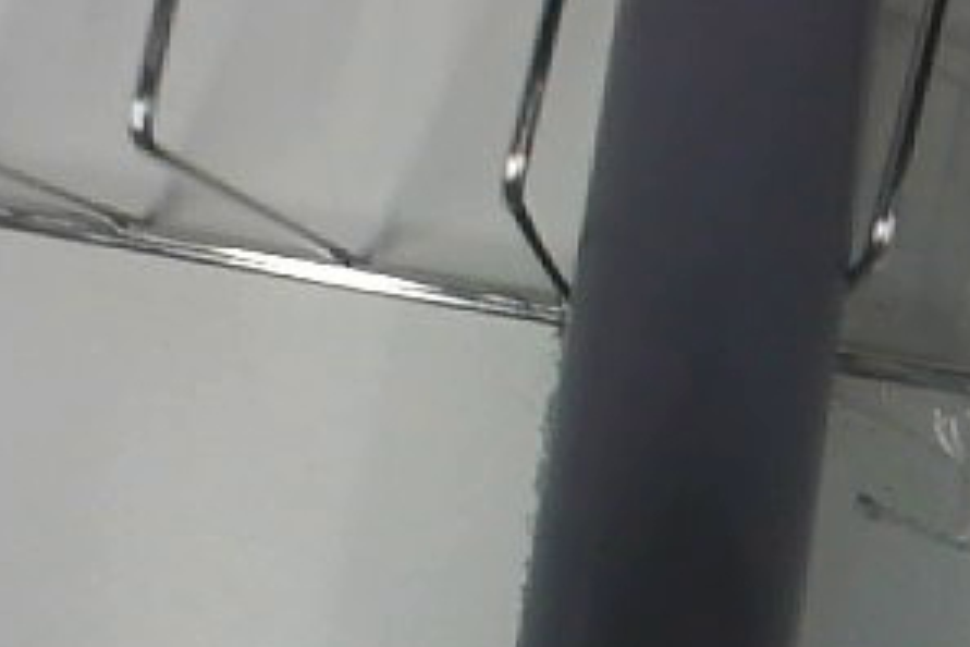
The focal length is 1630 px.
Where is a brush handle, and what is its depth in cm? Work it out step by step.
Position in the image: (687, 521)
Endpoints: (547, 467), (816, 503)
Apparent span = √((816 − 547)² + (503 − 467)²) = 271 px
Physical span ≈ 3.1 cm
Distance = focal length × physical span ÷ apparent span = 1630 × 3.1 ÷ 271 = 18.6 cm
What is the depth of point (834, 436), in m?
0.254
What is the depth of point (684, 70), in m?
0.182
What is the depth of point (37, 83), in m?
0.261
